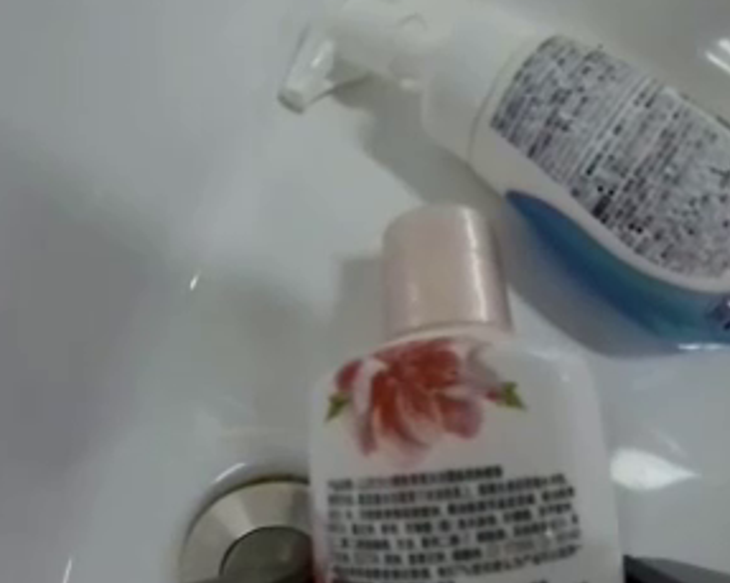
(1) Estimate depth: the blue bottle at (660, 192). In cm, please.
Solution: 7.1 centimeters
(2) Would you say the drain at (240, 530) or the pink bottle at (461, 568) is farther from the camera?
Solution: the drain
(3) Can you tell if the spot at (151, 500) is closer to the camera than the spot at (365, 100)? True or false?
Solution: true
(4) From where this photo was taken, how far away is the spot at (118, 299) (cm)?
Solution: 10.8 centimeters
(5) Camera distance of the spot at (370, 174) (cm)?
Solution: 12.6 centimeters
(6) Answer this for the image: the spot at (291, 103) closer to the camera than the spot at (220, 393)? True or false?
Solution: false
